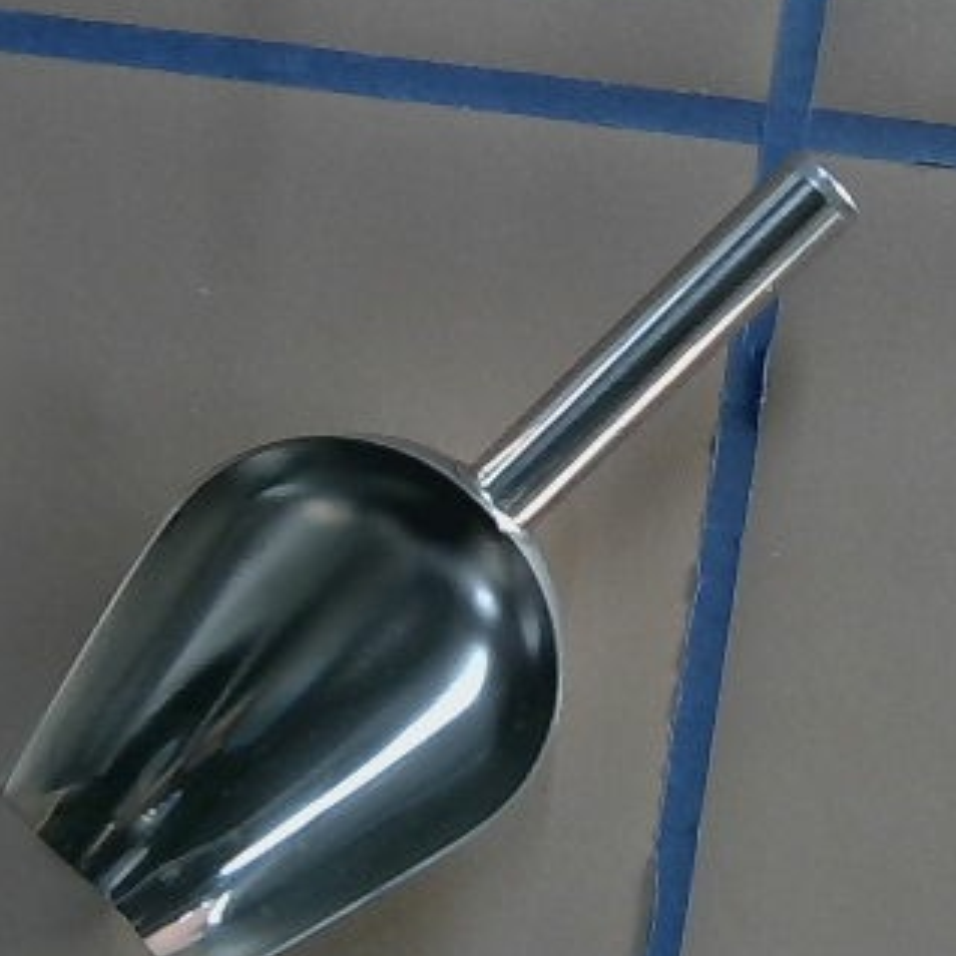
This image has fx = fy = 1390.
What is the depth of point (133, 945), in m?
0.352
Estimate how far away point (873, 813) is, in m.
0.336
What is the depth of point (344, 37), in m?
0.334
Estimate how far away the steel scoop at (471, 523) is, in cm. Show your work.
Actual size ≈ 23.3 cm
Edges: (104, 892), (824, 171)
Size in pixels = √((824 - 104)² + (892 - 171)²) = 1019 px
Distance from the camera = focal length · actual size / size in pixels = 1390 · 23.3 / 1019 = 31.8 cm
